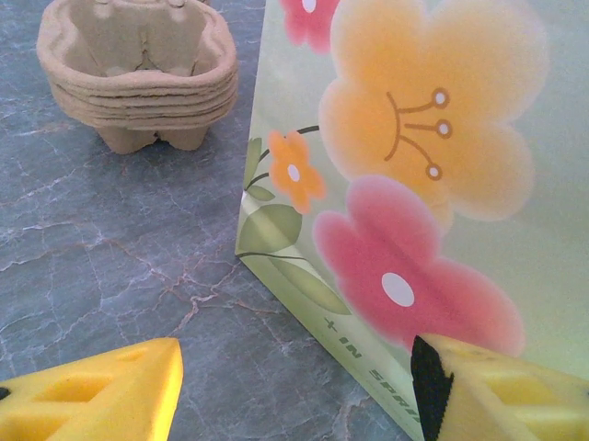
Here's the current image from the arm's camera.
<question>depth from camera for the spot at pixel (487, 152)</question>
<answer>3 in.</answer>
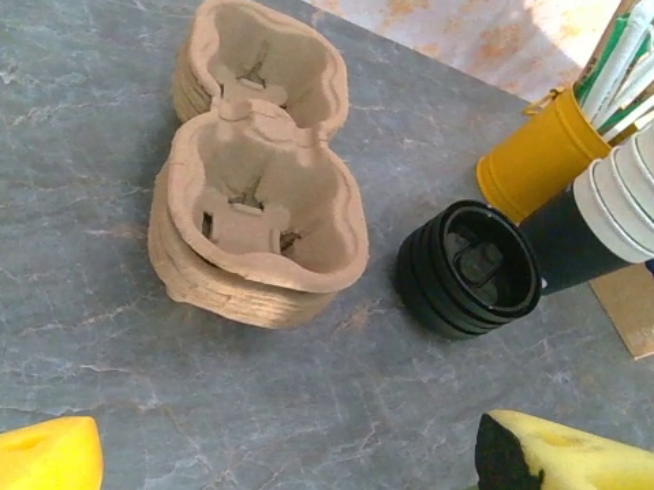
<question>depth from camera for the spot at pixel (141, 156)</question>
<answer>13 in.</answer>
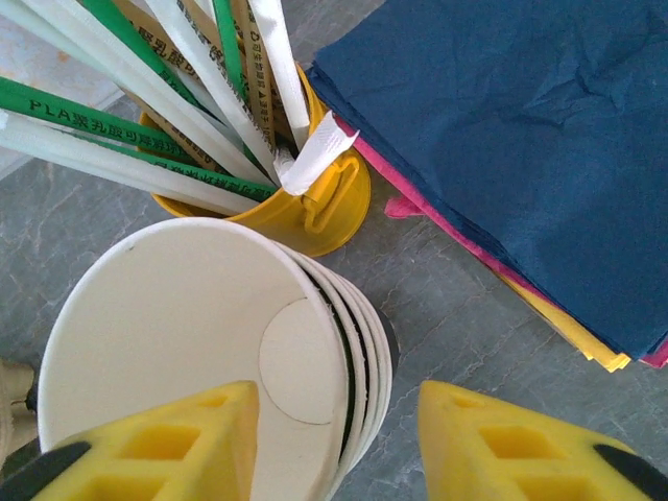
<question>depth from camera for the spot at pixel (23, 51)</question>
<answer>13 in.</answer>
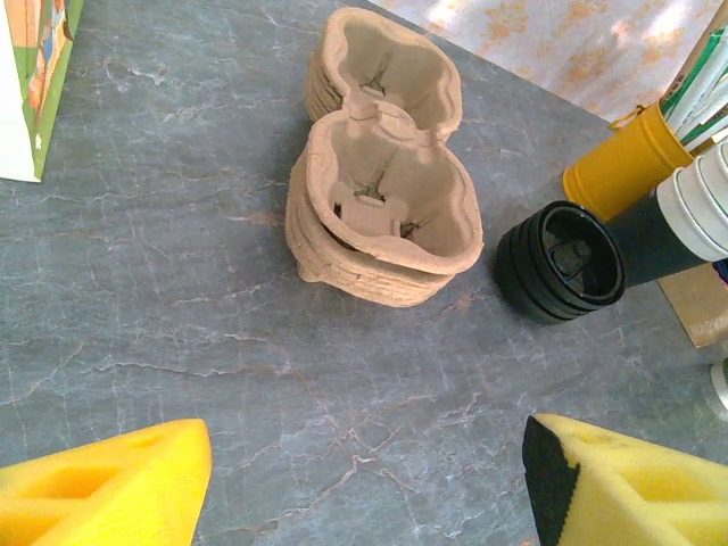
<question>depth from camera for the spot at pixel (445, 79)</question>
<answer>13 in.</answer>
